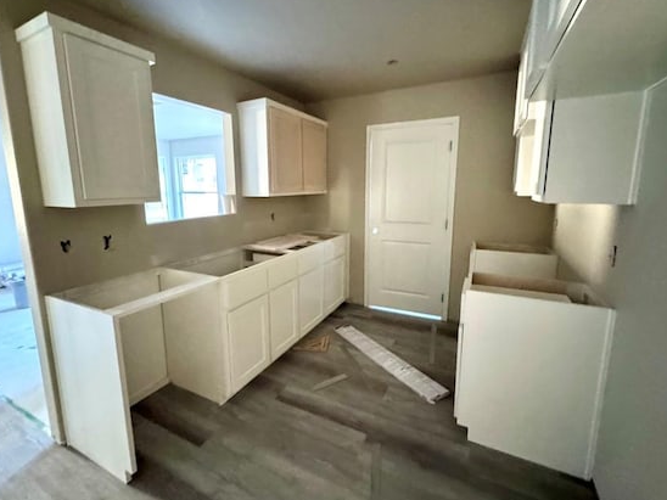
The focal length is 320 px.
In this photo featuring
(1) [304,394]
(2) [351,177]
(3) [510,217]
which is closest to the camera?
(1) [304,394]

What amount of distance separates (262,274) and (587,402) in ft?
6.71

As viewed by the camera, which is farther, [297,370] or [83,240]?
[297,370]

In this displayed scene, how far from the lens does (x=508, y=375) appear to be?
1.83 m

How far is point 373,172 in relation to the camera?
12.1 ft

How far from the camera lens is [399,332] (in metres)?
3.34

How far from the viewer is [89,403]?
5.40 feet

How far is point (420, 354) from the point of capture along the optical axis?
2.92 m

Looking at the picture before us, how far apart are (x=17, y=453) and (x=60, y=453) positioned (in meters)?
0.24

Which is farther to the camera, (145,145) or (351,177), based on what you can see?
(351,177)

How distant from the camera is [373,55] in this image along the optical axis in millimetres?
2454

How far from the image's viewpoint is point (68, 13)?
63.0 inches

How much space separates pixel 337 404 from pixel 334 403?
0.03 m

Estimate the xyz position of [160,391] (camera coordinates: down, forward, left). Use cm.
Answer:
(106, 235, 131)

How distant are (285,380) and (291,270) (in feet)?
2.91

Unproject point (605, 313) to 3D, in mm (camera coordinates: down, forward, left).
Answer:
(296, 1611, -1288)

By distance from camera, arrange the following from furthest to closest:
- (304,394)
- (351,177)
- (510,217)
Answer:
(351,177), (510,217), (304,394)

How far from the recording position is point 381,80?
3.09m

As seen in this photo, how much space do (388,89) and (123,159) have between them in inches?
108

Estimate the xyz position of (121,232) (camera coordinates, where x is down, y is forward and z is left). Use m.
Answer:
(-0.12, 1.98, 1.40)

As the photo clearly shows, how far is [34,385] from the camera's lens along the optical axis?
2317mm

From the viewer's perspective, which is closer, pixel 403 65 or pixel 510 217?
pixel 403 65

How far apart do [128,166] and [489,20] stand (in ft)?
7.81
